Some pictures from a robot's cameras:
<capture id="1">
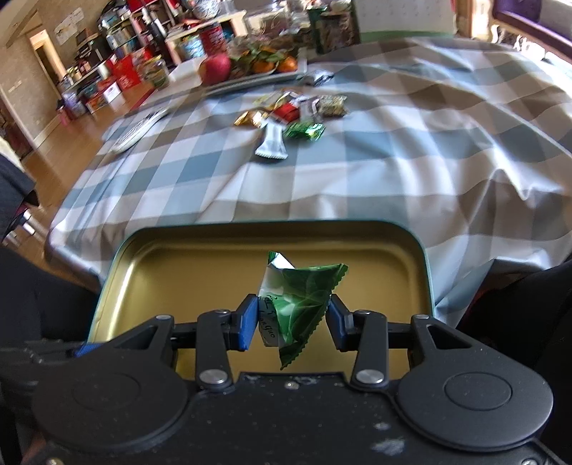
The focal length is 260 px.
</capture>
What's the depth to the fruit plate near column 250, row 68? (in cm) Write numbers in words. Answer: forty-nine centimetres
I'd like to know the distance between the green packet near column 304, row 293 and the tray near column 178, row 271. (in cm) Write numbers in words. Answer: eighteen centimetres
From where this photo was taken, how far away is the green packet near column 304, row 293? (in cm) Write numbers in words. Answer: thirteen centimetres
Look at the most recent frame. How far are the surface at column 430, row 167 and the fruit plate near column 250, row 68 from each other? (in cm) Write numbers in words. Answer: forty-four centimetres
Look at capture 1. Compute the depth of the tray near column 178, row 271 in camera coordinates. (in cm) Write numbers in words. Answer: twenty-six centimetres
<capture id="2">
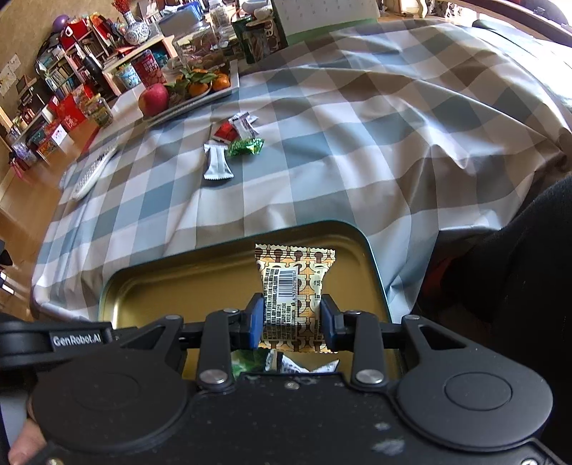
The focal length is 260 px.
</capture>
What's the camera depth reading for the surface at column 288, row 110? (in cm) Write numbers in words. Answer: forty-three centimetres
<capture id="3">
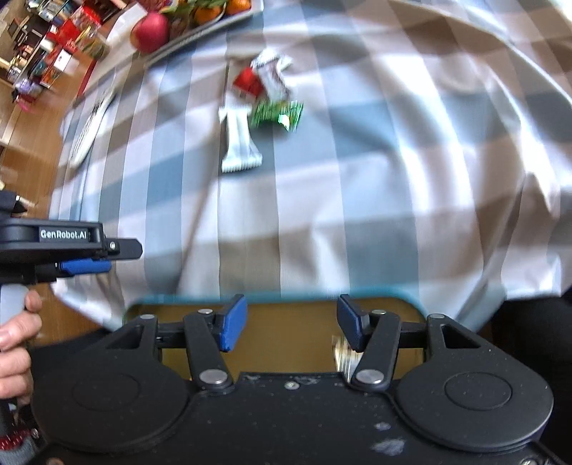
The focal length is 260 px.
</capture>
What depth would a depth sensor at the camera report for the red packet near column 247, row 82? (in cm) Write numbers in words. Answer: twenty-eight centimetres
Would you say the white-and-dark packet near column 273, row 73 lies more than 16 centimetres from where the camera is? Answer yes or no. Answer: yes
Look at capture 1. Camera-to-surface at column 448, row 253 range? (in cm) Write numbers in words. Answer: twenty-two centimetres
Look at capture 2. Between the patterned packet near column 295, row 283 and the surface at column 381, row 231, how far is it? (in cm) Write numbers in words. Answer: sixteen centimetres
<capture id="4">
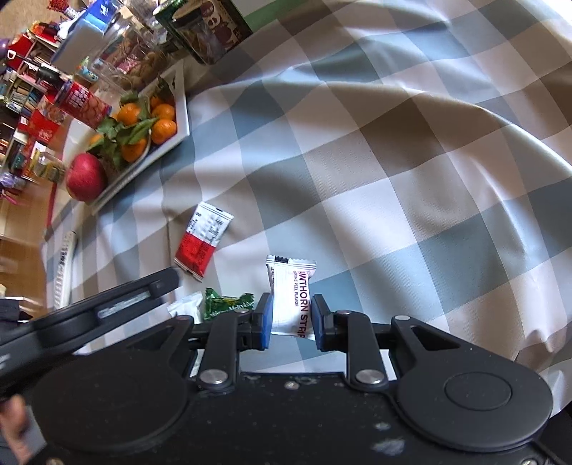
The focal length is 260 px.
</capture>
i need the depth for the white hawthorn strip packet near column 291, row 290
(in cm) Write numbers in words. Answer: fourteen centimetres
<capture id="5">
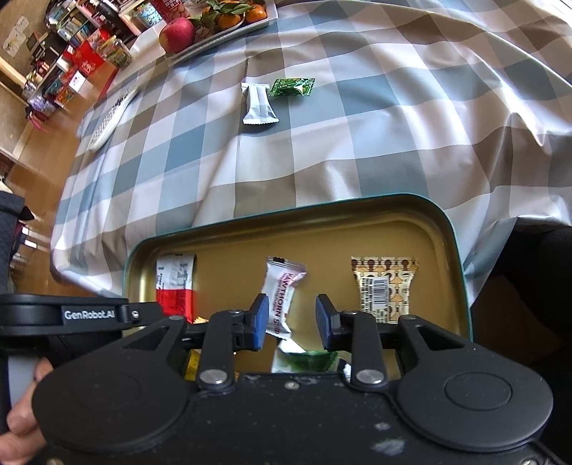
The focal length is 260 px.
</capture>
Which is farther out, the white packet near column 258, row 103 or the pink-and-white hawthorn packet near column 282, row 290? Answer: the white packet
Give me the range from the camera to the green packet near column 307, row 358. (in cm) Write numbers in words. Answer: eighteen centimetres
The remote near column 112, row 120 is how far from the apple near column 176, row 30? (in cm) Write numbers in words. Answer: twenty-two centimetres
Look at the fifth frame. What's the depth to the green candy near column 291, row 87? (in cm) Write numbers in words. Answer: twenty-nine centimetres
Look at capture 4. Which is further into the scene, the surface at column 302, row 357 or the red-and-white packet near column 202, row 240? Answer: the red-and-white packet near column 202, row 240
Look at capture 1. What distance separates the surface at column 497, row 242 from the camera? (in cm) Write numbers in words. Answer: twenty-four centimetres
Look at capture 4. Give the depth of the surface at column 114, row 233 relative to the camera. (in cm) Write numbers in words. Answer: thirty-five centimetres
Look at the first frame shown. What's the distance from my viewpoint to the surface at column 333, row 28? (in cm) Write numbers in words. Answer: forty-six centimetres
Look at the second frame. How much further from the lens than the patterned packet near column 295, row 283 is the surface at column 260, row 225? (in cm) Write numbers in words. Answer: sixteen centimetres
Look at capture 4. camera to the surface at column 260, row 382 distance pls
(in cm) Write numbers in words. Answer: five centimetres
